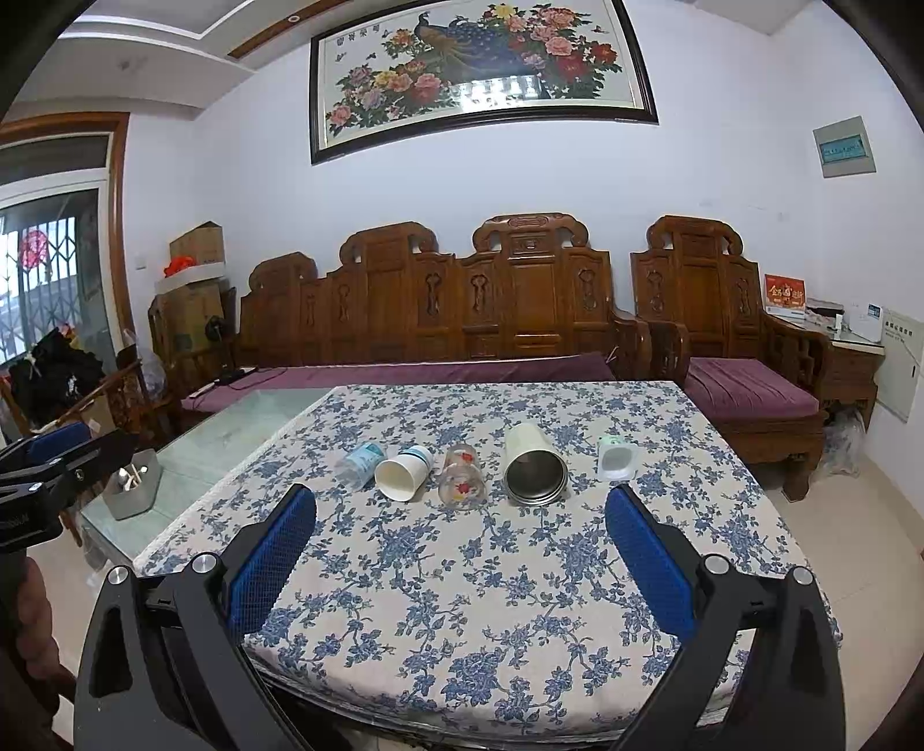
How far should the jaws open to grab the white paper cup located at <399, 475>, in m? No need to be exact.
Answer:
0.06 m
